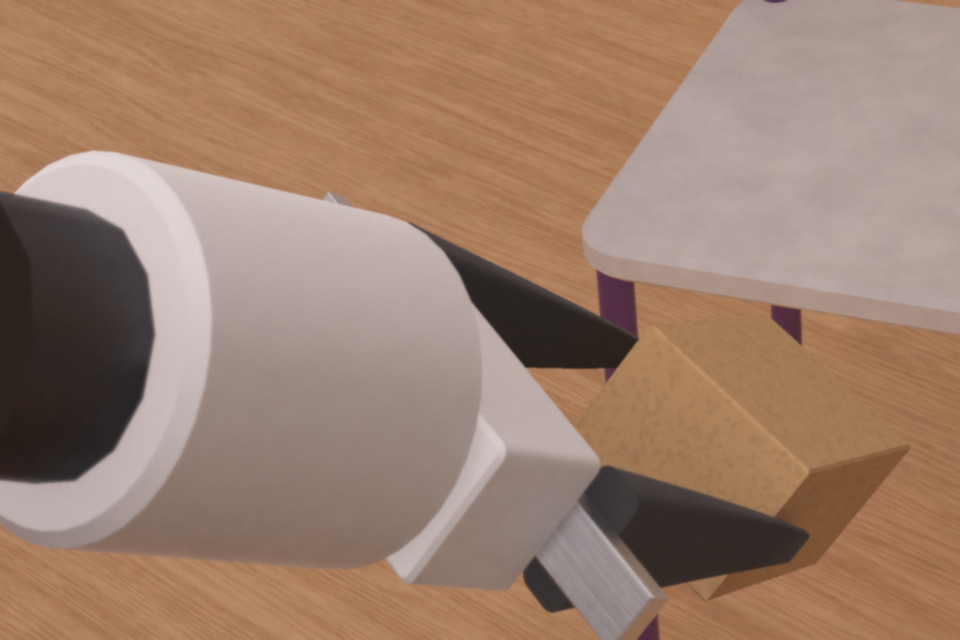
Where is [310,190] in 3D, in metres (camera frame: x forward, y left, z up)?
(2.860, 0.188, 0.144)

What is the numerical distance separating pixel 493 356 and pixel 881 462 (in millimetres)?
140

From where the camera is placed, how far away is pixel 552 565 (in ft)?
1.765

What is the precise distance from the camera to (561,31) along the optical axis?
10.194 feet

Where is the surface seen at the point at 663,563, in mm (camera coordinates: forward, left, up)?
(564, -40, -53)

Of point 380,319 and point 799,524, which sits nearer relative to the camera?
point 380,319

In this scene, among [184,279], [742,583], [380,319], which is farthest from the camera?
[742,583]

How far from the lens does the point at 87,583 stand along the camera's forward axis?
2.336 meters

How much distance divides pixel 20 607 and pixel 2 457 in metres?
1.909

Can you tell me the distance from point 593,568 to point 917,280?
1.304 m

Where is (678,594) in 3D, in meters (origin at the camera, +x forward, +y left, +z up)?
(2.248, -0.174, -0.240)

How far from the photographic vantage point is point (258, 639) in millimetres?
2251

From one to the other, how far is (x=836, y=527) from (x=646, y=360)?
0.260 ft

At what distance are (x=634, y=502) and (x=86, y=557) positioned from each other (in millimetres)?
1884

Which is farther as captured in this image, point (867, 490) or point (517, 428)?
point (867, 490)

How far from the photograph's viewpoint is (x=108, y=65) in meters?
3.144

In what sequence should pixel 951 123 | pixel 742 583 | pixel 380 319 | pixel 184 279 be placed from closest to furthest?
pixel 184 279, pixel 380 319, pixel 742 583, pixel 951 123

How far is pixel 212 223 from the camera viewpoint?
0.466 metres

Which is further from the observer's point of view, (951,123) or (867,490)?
(951,123)

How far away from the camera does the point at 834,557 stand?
2.269 metres

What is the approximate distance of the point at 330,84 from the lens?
120.19 inches

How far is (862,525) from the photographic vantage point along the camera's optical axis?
2301 millimetres

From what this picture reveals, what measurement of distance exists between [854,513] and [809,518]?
37mm
